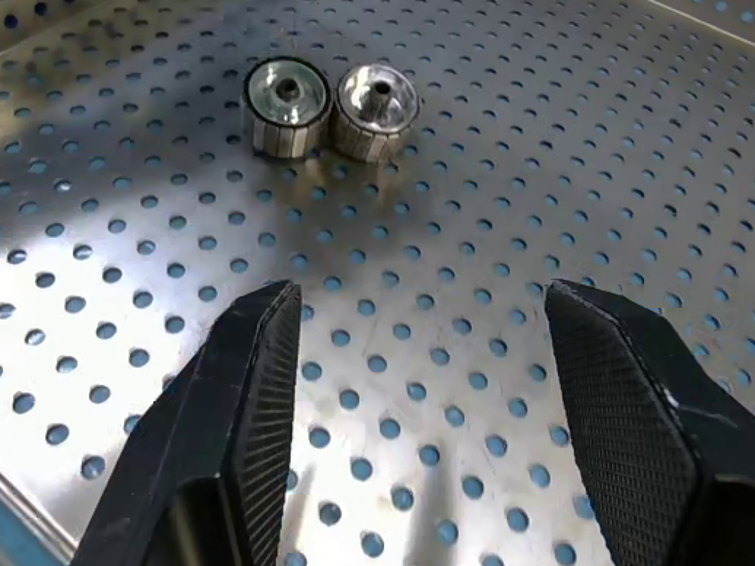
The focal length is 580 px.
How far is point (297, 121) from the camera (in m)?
0.22
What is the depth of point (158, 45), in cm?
27.4
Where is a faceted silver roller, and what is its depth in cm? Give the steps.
Pixel: (378, 102)
Edge pixels: (351, 157), (392, 68)
Size in pixels = sqrt((392 - 351)**2 + (157 - 68)**2) = 98 px
Physical size ~ 4.1 cm
Distance = focal length * physical size / size in pixels = 580 * 4.1 / 98 = 24.3 cm
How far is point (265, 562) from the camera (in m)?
0.07
